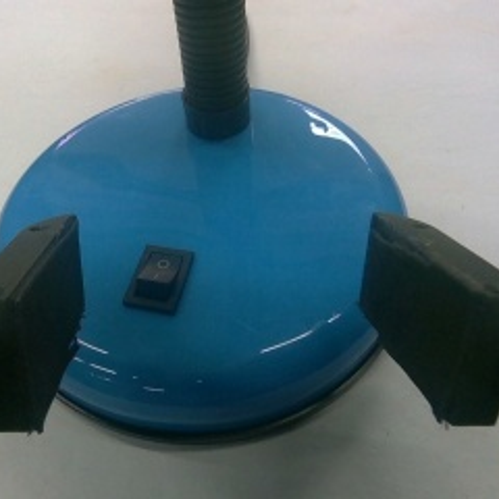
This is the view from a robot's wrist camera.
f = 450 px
camera to the black rocker switch seen at (152,294) distance pls
[A] 13 cm [B] 4 cm [C] 7 cm [D] 2 cm
A
For the black rocker switch seen at (152,294), is its width over 3 cm?
[A] No [B] Yes
A
